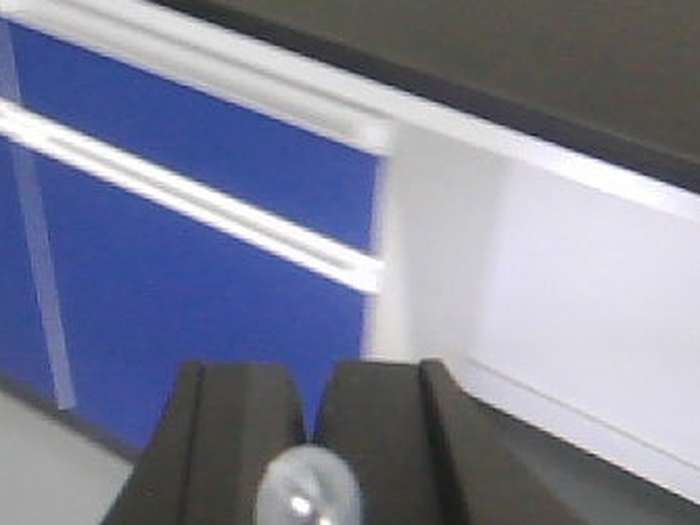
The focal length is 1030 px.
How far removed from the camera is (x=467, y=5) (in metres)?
0.709

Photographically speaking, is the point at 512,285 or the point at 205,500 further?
the point at 512,285

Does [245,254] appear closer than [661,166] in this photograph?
No

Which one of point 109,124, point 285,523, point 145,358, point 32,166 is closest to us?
point 285,523

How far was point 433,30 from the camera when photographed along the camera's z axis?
0.685m

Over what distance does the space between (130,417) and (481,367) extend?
455 millimetres

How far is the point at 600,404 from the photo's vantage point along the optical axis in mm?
1287

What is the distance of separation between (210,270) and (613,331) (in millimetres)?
513

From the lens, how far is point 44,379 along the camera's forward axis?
1.207 meters

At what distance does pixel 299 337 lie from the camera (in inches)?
36.22

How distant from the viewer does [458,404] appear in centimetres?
10.8

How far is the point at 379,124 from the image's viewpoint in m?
0.721

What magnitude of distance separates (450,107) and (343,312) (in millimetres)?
267

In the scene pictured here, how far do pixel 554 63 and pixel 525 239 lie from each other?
0.537m

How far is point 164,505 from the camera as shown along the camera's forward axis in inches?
3.60

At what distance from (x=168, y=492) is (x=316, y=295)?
0.780 meters

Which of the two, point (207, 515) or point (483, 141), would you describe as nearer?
point (207, 515)

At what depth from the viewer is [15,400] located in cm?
133.5

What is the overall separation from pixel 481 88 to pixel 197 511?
1.865ft

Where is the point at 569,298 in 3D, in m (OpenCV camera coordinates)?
(0.252, 0.039, 1.205)

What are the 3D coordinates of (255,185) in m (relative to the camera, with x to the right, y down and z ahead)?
(-0.075, -0.062, 0.825)

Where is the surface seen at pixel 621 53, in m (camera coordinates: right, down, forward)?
(0.177, -0.137, 0.672)

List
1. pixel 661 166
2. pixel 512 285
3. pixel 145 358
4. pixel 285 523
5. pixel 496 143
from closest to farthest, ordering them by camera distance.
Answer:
pixel 285 523
pixel 661 166
pixel 496 143
pixel 145 358
pixel 512 285
